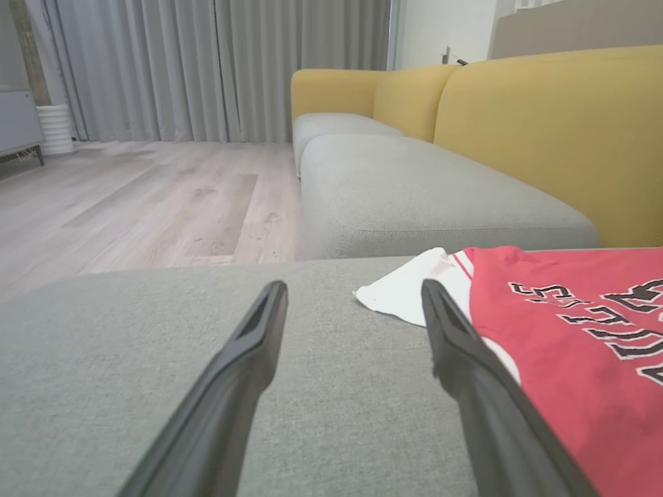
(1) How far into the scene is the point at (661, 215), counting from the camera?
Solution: 577 mm.
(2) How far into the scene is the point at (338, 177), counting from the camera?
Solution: 807 mm.
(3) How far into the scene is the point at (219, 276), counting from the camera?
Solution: 355 mm.
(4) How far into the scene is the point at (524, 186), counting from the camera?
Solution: 794 mm.
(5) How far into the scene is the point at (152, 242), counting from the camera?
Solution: 1271 mm.
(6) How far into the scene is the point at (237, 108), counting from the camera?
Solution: 3292 mm.
